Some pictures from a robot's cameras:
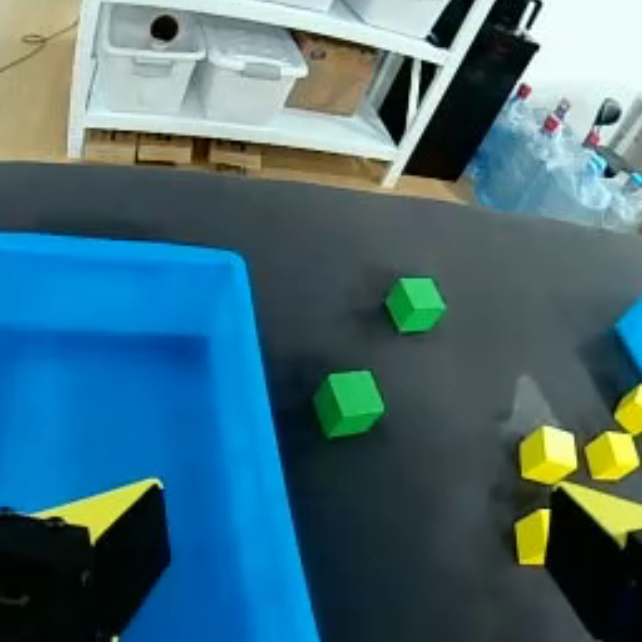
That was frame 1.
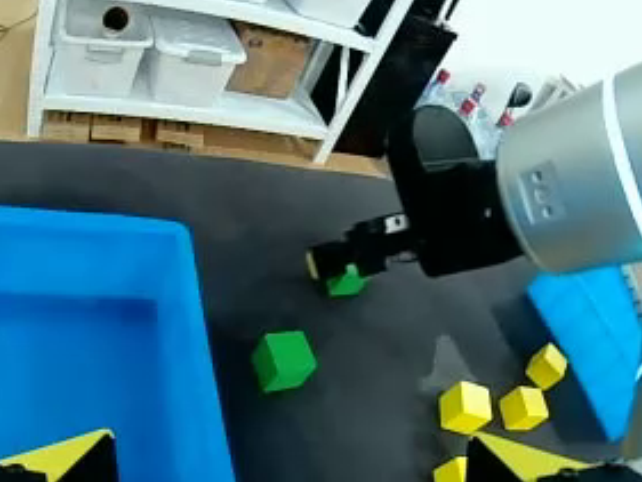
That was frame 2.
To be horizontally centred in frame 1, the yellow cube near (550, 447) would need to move left.
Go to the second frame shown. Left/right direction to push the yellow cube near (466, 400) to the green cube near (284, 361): left.
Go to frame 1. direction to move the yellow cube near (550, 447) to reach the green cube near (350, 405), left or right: left
